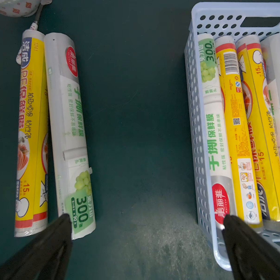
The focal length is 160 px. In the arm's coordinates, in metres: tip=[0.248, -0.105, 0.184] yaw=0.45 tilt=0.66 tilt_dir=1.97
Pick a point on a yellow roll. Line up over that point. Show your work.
Yellow roll: pixel (31, 135)
Spot straight below the gripper: (145, 188)
Offset right in the image ~ -0.176 m
Offset up in the image ~ 0.077 m
Image right, in the arm's axes = (cos(yaw), sin(yaw)) = (cos(0.45), sin(0.45)) = (0.900, 0.435)
Image up, in the arm's axes = (-sin(yaw), cos(yaw)) = (-0.435, 0.900)
Move = offset right * image right + offset up * image up = -0.176 * (0.900, 0.435) + 0.077 * (-0.435, 0.900) = (-0.192, -0.007) m
Target = tip + move = (0.248, -0.105) + (-0.192, -0.007) = (0.056, -0.112) m
Length of the move = sqrt((-0.192)**2 + (-0.007)**2) = 0.192 m
Already lined up (within 0.02 m)? 0.192 >= 0.02, so no
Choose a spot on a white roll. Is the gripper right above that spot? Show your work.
White roll: pixel (70, 135)
Spot straight below the gripper: (145, 188)
Offset right in the image ~ -0.112 m
Offset up in the image ~ 0.075 m
Image right, in the arm's axes = (cos(yaw), sin(yaw)) = (cos(0.45), sin(0.45)) = (0.900, 0.435)
Image up, in the arm's axes = (-sin(yaw), cos(yaw)) = (-0.435, 0.900)
Move = offset right * image right + offset up * image up = -0.112 * (0.900, 0.435) + 0.075 * (-0.435, 0.900) = (-0.133, 0.019) m
Target = tip + move = (0.248, -0.105) + (-0.133, 0.019) = (0.115, -0.086) m
Length of the move = sqrt((-0.133)**2 + 0.019**2) = 0.134 m
Lined up (within 0.02 m)? 0.134 >= 0.02, so no
